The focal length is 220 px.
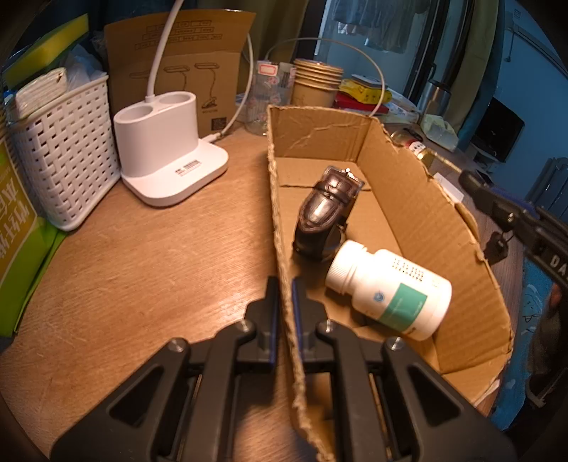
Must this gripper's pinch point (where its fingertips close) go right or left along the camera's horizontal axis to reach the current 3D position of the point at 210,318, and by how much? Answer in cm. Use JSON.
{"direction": "left", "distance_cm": 4.3}

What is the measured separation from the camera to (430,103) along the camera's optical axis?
0.456 metres

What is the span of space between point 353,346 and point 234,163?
21.0cm

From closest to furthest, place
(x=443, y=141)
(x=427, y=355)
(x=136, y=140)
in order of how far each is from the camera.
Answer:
(x=427, y=355)
(x=136, y=140)
(x=443, y=141)

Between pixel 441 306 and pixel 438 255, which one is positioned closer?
pixel 441 306

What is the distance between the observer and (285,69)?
213mm

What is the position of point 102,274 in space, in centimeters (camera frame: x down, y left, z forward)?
(3.4, 13.4, 11.8)

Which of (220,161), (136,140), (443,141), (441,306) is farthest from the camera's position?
(443,141)

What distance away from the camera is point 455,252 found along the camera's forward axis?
4.50 inches

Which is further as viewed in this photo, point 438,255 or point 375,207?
point 375,207

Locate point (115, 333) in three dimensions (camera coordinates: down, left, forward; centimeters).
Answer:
(6.6, 10.6, 9.6)

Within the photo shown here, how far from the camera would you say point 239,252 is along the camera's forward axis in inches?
6.10

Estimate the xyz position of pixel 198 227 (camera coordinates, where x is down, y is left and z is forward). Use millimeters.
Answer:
(-2, 66, 163)

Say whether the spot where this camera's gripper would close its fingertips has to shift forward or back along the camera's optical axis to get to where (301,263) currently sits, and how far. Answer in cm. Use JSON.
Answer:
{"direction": "forward", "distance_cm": 2.3}

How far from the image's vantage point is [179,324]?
113mm

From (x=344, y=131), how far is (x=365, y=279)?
0.182 m

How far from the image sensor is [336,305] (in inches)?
5.31

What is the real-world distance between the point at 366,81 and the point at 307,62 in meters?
0.224

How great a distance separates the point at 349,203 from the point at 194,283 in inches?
4.27

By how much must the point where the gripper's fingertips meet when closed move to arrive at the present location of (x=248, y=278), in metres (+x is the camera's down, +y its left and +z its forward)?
(-0.002, 0.022, 0.012)

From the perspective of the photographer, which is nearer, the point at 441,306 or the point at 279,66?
the point at 441,306

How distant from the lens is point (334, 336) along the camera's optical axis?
73mm

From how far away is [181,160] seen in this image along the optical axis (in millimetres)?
198

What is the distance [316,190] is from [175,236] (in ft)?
0.365

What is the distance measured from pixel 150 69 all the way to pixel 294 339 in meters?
0.266

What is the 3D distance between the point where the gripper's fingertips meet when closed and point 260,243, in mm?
43

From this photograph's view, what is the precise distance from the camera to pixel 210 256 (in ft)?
0.487
